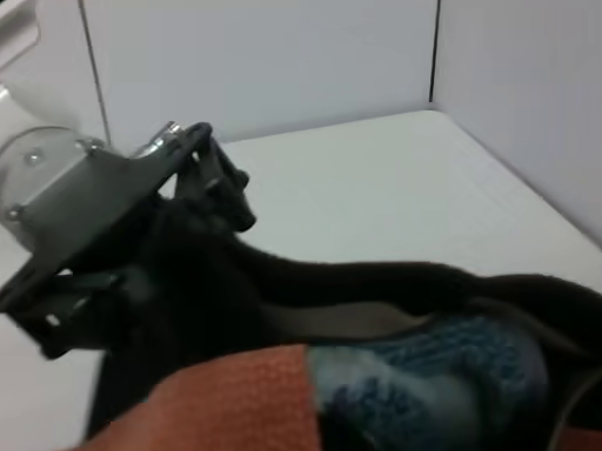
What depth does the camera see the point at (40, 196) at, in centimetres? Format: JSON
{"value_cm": 29.5}
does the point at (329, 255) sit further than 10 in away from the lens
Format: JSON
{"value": true}
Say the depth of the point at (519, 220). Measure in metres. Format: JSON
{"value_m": 0.695}
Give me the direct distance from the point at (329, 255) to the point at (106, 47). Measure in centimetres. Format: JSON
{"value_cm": 33.3}
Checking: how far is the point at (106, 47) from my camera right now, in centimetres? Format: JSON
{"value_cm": 75.6}
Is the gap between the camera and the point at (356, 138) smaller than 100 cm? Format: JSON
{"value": true}
